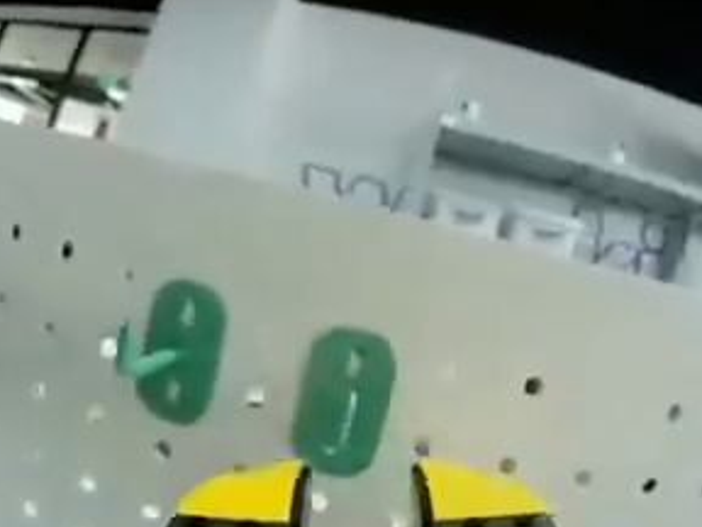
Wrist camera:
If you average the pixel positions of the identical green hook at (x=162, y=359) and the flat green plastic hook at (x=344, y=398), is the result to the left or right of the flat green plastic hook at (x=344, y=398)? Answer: Left
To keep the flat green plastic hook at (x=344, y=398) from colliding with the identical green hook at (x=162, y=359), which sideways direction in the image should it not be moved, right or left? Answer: Left
